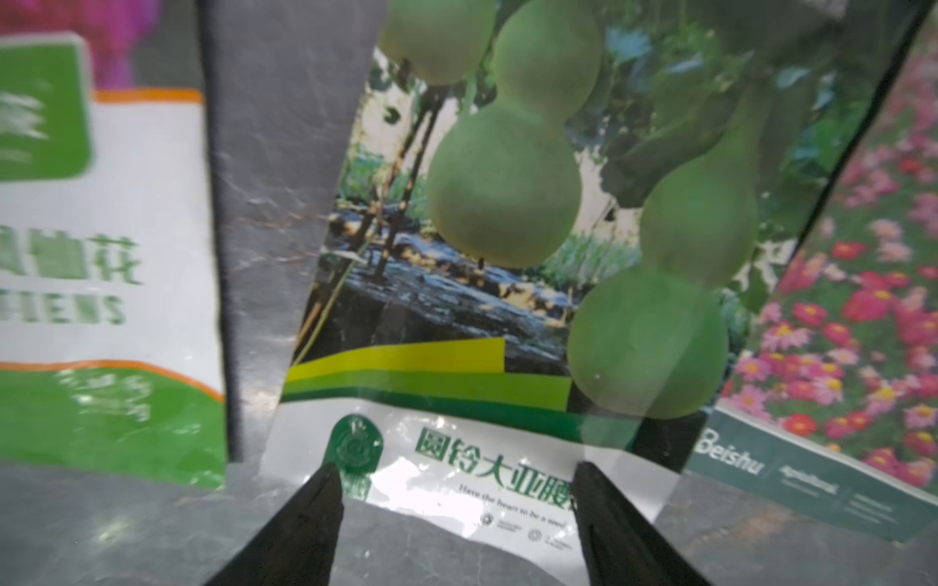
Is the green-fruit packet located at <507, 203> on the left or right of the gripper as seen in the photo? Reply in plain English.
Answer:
I'm going with right.
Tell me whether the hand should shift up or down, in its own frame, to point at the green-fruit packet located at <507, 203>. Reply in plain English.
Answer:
Shift up.
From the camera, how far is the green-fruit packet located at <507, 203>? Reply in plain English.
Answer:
85 mm, roughly.
